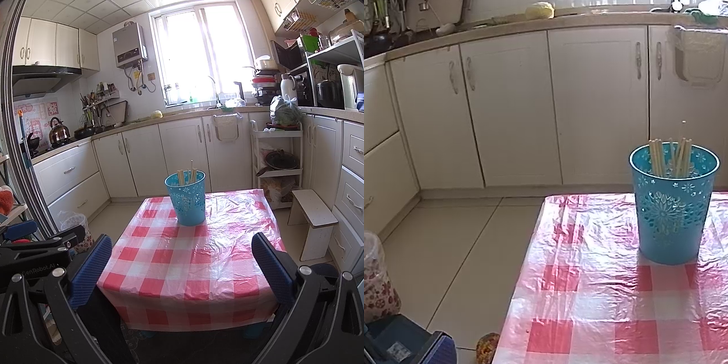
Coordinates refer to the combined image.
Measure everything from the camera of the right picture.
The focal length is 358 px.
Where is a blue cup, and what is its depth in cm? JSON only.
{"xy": [673, 206], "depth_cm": 48.4}
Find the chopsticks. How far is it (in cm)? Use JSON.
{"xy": [685, 158], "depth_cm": 55.1}
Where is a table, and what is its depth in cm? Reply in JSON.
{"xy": [676, 334], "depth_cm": 44.2}
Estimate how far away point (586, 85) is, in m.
1.284
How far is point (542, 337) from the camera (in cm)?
44.4
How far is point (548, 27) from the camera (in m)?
1.163
